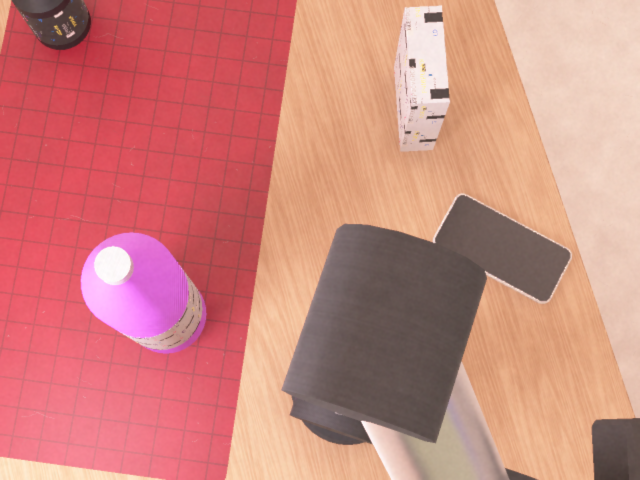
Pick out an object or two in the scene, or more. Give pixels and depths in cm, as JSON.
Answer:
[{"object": "bottle", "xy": [143, 293], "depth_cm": 90.8}]

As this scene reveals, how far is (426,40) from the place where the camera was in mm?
1059

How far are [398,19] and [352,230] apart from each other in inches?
27.45

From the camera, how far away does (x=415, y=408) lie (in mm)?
570

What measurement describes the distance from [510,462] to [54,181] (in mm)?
606

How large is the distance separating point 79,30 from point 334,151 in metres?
0.330

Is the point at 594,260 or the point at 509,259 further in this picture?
the point at 594,260

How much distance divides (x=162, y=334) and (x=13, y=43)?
1.466 feet

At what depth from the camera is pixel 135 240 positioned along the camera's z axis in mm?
932

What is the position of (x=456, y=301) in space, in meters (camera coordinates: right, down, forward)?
(0.077, 0.035, 0.586)

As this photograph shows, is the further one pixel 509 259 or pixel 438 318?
pixel 509 259

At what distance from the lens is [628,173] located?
1924 millimetres

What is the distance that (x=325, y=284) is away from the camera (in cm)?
60.1

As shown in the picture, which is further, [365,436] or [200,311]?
[200,311]

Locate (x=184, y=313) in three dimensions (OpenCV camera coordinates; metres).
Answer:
(-0.133, 0.072, 1.022)

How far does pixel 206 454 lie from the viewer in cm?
114.0

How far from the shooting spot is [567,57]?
197.1 cm

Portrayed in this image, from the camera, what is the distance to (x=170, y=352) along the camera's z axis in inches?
45.54
